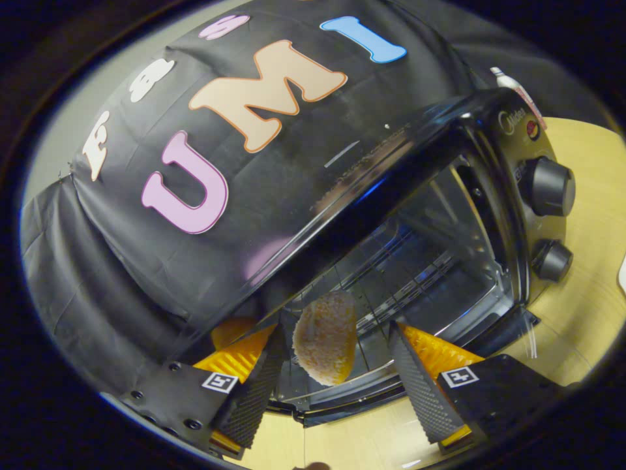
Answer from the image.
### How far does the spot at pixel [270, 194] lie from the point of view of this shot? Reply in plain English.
Estimated at 567 mm.

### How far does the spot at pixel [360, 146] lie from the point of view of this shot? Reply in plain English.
Estimated at 524 mm.

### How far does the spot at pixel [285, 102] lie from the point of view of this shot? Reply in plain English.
Estimated at 462 mm.

